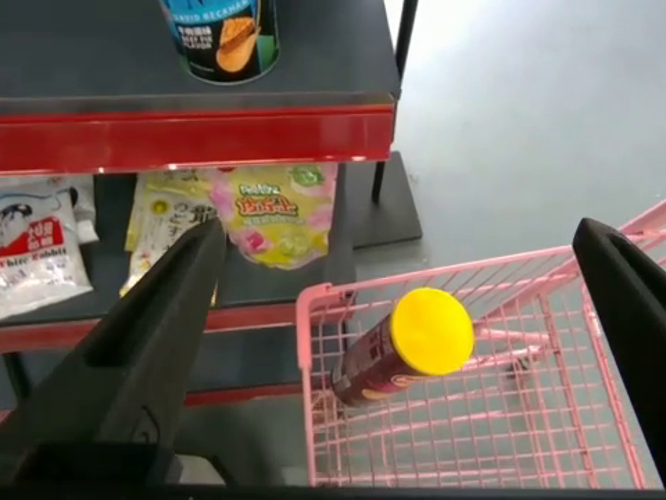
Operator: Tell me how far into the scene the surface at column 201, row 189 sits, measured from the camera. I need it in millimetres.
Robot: Approximately 697 mm.
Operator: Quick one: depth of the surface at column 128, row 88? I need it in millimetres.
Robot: Around 276 mm.
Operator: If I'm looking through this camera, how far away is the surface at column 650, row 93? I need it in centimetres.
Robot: I'd estimate 153.2 cm.
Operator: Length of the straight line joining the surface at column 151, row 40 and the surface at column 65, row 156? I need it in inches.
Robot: Somewhere around 3.6 in.
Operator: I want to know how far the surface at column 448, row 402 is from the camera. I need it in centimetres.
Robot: Roughly 104.0 cm.
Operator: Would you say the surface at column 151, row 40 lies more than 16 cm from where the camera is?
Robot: yes
